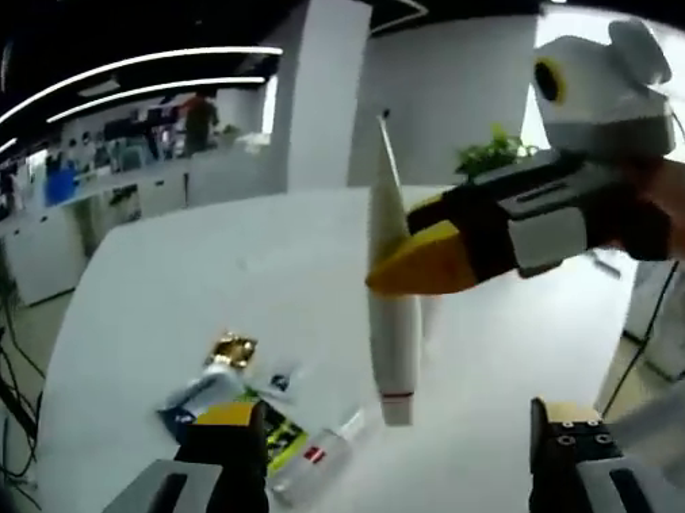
* **the spot at (584, 460) depth (from camera) (m):** 0.041
* **depth reading for the spot at (307, 123) (m):** 2.531
* **viewer distance to the spot at (312, 406) (m):** 0.285
* **measured depth of the spot at (332, 156) (m):** 2.859
* **farther from camera (the spot at (420, 475) vs the spot at (504, 374)):** spot at (504, 374)
* **estimated 3D distance, the spot at (340, 477) to the spot at (312, 406) (m):** 0.090
* **lens-to-spot at (340, 477) distance (m):** 0.208
